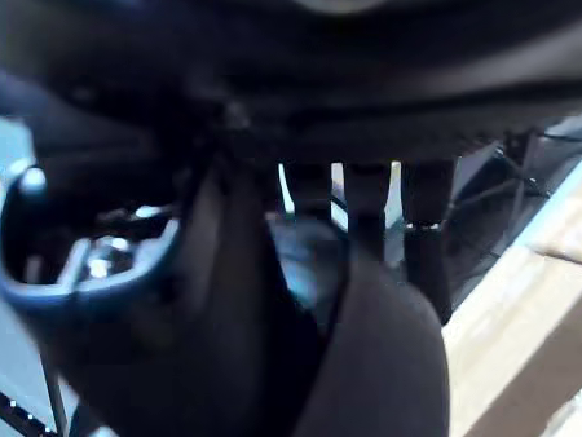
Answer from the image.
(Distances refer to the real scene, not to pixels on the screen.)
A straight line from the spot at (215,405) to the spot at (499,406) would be 28 centimeters long.
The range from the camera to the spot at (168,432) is 6 centimeters.
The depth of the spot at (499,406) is 27 centimeters.
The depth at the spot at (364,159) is 7 centimeters.
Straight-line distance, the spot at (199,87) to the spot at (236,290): 3 centimeters.
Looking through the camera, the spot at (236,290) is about 6 centimeters away.
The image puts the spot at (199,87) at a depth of 5 centimeters.
